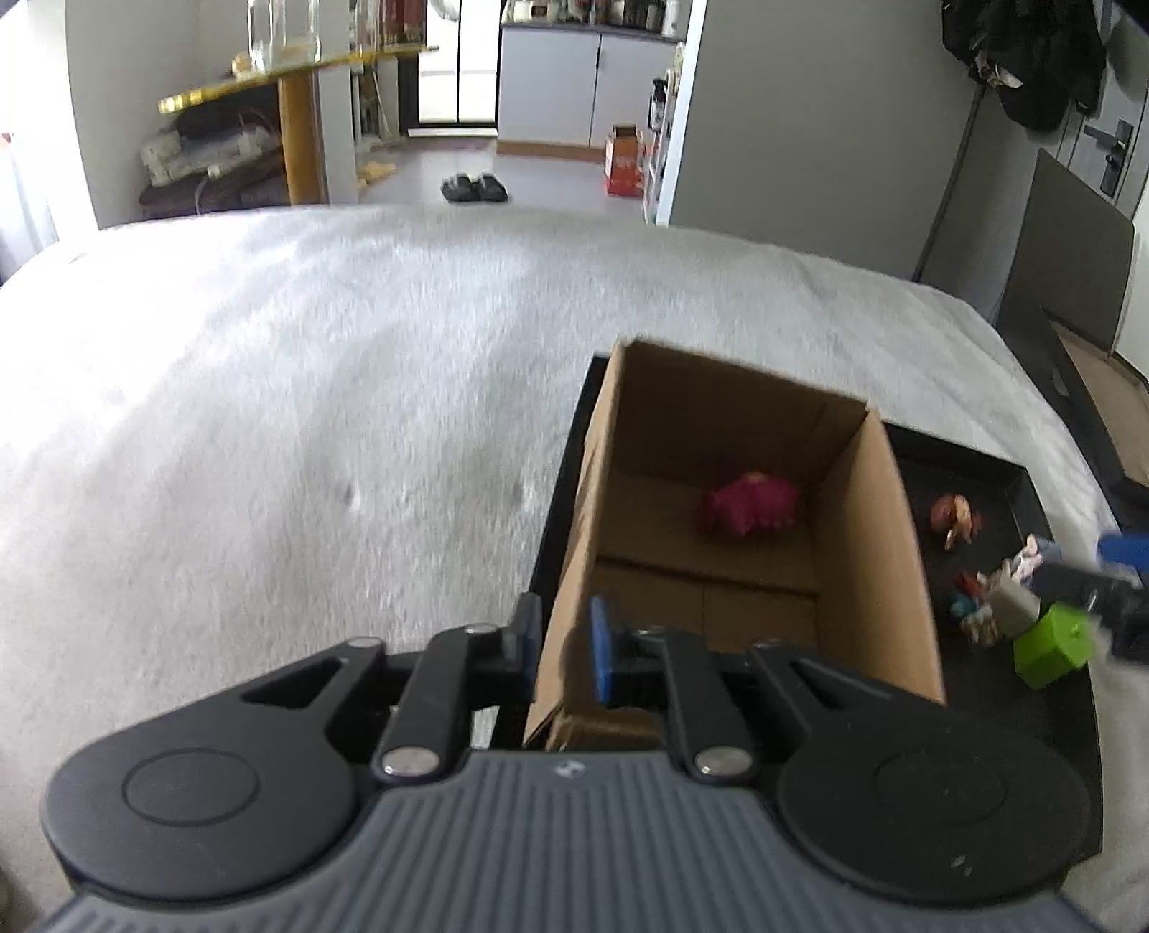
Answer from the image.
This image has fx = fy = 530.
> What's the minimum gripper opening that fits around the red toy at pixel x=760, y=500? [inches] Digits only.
1.3
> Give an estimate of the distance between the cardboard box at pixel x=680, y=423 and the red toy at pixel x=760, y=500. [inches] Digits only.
2.6
